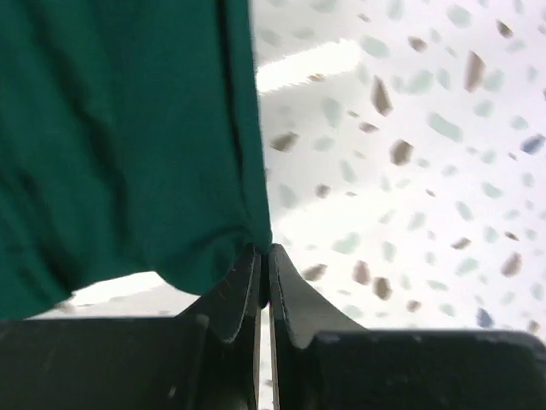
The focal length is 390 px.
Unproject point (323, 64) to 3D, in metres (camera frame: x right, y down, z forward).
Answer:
(0.036, -0.100, 0.278)

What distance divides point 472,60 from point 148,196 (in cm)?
25.6

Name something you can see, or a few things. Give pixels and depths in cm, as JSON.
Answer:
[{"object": "cloth", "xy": [92, 121], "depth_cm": 25.2}]

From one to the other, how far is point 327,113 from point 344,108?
0.54 inches

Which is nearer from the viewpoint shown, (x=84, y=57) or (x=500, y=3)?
(x=84, y=57)

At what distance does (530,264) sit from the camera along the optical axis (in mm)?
337

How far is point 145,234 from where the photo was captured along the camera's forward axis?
269 millimetres

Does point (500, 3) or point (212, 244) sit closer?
point (212, 244)

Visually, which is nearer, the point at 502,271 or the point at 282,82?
the point at 282,82

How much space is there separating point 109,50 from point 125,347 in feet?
0.823

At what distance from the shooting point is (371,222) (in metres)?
0.310

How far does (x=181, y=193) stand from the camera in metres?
0.261

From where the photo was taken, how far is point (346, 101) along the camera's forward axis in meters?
0.286

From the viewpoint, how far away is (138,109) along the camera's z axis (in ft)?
0.816

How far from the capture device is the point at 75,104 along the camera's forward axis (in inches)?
9.73

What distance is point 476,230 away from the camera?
32.4 cm

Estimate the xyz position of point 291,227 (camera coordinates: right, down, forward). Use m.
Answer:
(0.014, 0.018, 0.302)

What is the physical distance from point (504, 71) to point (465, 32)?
0.147 feet
